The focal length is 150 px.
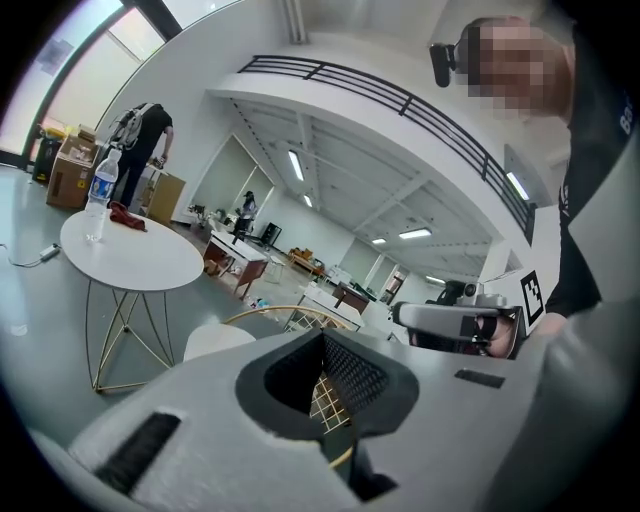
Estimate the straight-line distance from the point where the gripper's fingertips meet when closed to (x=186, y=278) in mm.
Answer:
448

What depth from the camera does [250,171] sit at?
14.391 feet

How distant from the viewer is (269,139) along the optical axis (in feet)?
10.47

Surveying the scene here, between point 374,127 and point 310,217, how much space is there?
3.97 meters

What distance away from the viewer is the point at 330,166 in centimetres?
311.9

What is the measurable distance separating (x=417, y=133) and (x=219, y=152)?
13.108 feet

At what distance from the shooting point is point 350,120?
1361mm

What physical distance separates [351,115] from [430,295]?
238.16 inches

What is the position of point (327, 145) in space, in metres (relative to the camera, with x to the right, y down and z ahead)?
(0.141, -2.021, 2.438)

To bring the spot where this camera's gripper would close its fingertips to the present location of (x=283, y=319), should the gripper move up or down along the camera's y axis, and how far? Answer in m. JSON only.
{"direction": "down", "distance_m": 0.973}

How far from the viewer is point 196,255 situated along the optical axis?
1.593 ft

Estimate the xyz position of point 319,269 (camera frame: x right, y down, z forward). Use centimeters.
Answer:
(-1.4, 51.7, 515.9)

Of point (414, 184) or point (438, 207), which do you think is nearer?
point (414, 184)

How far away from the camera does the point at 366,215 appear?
460.2cm

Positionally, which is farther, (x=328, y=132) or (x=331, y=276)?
(x=331, y=276)

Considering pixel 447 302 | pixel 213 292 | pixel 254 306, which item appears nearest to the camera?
pixel 447 302

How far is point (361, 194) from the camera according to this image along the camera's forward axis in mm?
3604

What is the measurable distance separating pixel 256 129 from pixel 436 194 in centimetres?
413.7

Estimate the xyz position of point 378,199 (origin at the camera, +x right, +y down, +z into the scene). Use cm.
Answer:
(138.6, -130.6, 332.7)

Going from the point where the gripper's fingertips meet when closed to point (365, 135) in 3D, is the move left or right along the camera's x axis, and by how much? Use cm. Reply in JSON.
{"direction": "right", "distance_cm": 53.1}

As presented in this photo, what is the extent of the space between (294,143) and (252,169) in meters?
2.31

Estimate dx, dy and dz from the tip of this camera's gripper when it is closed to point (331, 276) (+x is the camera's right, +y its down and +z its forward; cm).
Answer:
(39.3, 70.9, 505.4)

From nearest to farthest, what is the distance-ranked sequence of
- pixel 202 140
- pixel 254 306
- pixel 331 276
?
1. pixel 254 306
2. pixel 202 140
3. pixel 331 276

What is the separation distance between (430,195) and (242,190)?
17.292 feet

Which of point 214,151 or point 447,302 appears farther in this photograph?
point 214,151

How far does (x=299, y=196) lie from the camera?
17.064 ft

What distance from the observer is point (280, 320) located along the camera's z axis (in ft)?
7.12
